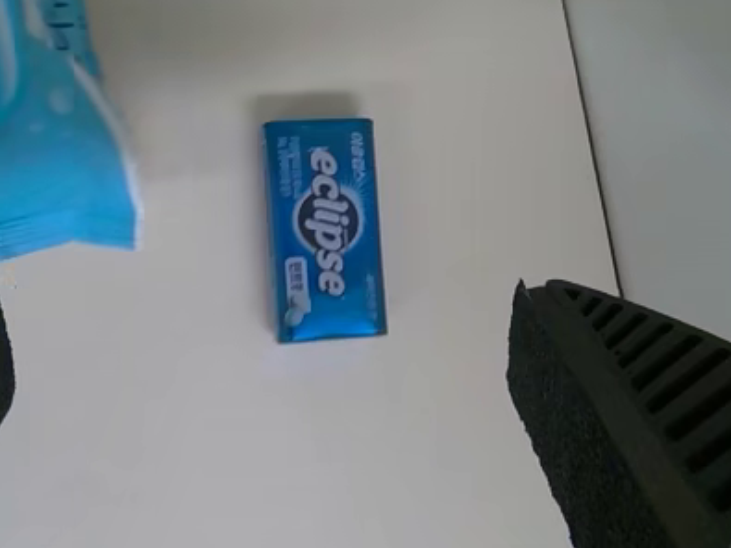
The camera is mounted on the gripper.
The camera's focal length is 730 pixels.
Looking through the camera, the blue box at pixel x=326, y=232 is about 0.25 meters away.
From the look of it, the surface at x=495, y=480 is 0.28 meters from the camera.
The z-distance from the camera to the surface at x=248, y=49 is 0.26 meters.
